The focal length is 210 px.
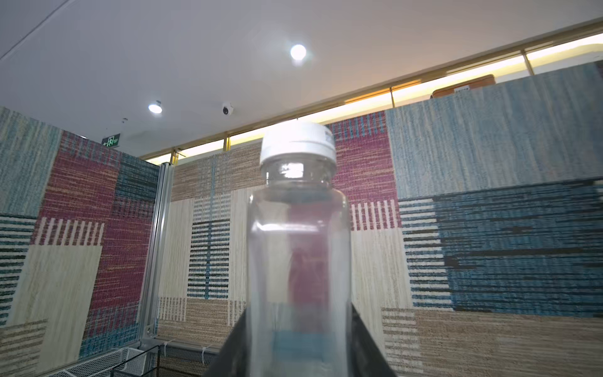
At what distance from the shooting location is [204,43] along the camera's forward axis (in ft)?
5.15

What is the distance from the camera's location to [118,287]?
632 millimetres

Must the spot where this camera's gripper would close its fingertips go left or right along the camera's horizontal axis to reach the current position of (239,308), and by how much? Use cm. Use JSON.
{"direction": "left", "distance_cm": 16.1}

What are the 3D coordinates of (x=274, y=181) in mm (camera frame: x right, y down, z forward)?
(-9, -2, 82)

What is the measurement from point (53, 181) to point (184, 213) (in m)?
0.31

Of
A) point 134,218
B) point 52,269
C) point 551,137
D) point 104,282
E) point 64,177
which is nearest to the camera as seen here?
point 551,137

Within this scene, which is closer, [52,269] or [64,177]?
[52,269]

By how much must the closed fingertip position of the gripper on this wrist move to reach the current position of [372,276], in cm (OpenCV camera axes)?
(16.7, 14.1, 38.5)

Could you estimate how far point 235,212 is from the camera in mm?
646

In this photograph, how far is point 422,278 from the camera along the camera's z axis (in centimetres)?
44.4

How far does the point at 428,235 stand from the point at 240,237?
18.97 inches

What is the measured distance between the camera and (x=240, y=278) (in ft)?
1.96

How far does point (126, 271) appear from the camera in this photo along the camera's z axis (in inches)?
25.84

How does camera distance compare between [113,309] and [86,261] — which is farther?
[113,309]

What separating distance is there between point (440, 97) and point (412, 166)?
6.63 inches

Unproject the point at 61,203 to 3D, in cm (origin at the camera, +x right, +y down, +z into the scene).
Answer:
(-60.0, 4.0, 53.7)

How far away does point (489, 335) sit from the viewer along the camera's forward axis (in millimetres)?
392

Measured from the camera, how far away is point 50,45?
1.53m

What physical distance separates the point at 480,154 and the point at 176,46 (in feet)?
6.36

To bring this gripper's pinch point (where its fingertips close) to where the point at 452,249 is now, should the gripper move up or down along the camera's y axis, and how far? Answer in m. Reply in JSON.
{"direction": "down", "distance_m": 0.072}

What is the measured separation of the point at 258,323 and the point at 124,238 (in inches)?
31.42

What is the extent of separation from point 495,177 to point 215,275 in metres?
0.73

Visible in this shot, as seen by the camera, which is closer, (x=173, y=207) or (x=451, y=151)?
(x=451, y=151)

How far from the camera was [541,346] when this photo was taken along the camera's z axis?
366 mm

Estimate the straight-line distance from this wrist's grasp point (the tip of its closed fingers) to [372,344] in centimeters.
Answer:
3.8

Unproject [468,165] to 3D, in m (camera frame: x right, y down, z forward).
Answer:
(0.362, -0.042, 0.452)

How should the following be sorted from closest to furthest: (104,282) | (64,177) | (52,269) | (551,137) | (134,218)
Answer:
(551,137) → (52,269) → (64,177) → (104,282) → (134,218)
